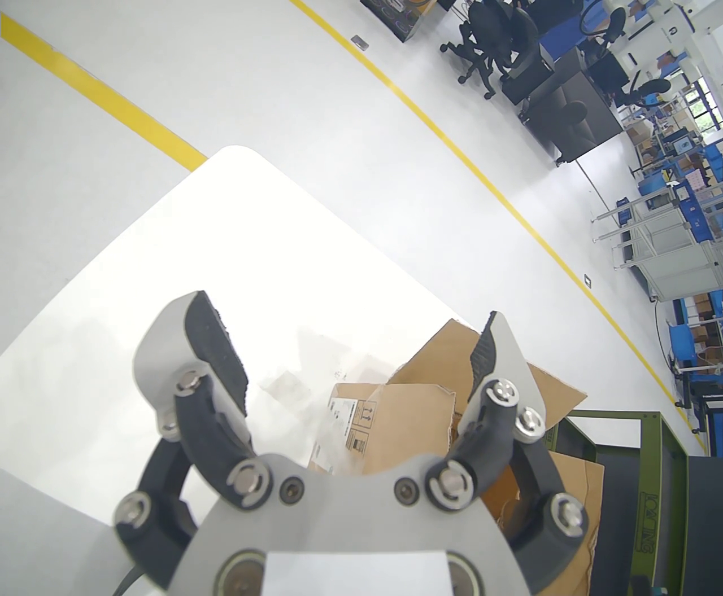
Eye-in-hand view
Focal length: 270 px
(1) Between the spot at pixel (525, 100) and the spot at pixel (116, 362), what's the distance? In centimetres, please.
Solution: 400.4
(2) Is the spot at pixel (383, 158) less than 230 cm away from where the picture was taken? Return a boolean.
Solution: true
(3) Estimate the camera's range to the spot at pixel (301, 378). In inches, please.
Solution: 17.9
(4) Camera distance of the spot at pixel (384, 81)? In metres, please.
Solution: 1.783
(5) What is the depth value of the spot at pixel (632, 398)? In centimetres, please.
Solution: 252.1
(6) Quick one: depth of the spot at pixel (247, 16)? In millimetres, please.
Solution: 1370
